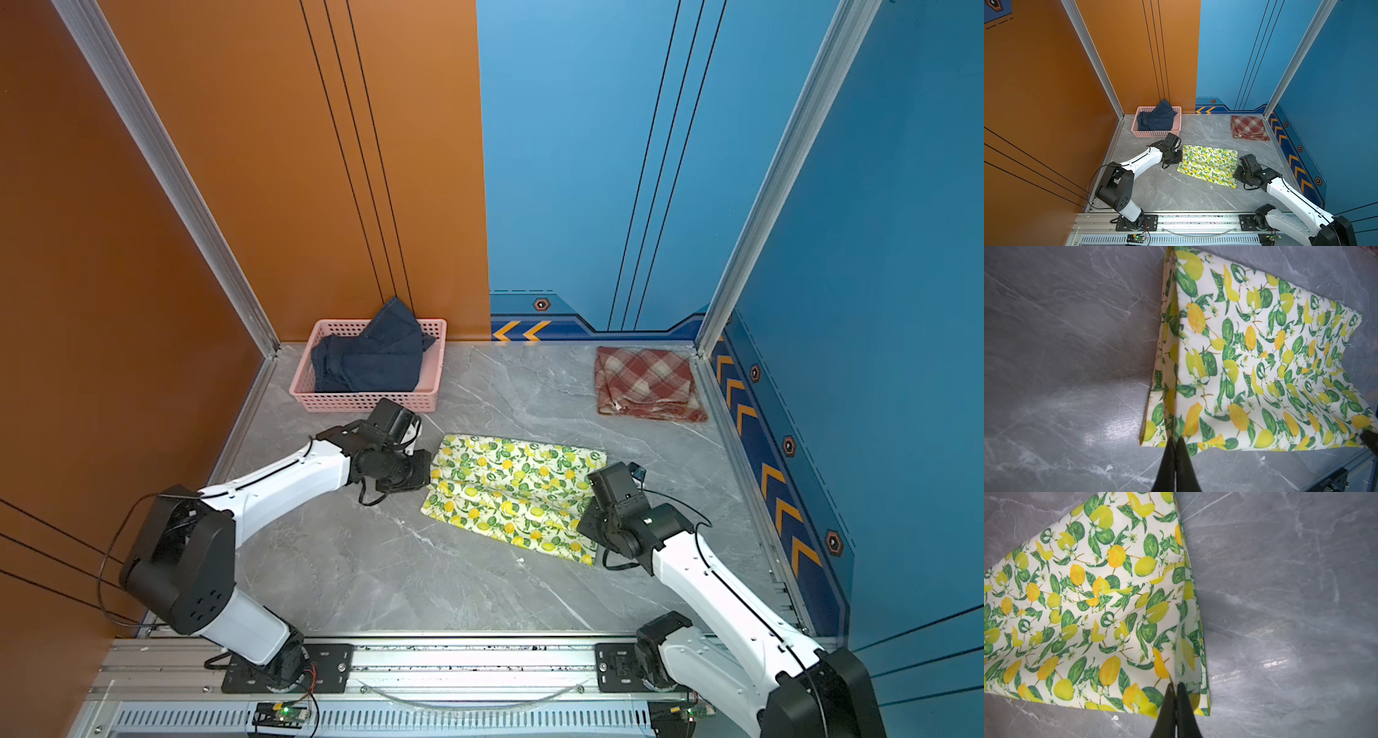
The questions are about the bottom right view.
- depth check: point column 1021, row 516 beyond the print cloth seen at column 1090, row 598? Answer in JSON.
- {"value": true}
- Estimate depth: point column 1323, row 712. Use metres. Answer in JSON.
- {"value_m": 0.124}
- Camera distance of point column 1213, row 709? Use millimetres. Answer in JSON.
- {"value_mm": 153}
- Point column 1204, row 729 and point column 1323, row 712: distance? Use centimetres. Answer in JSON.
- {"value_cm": 11.4}
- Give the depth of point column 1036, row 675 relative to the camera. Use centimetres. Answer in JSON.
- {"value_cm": 14.4}
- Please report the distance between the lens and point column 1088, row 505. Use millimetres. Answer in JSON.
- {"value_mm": 150}
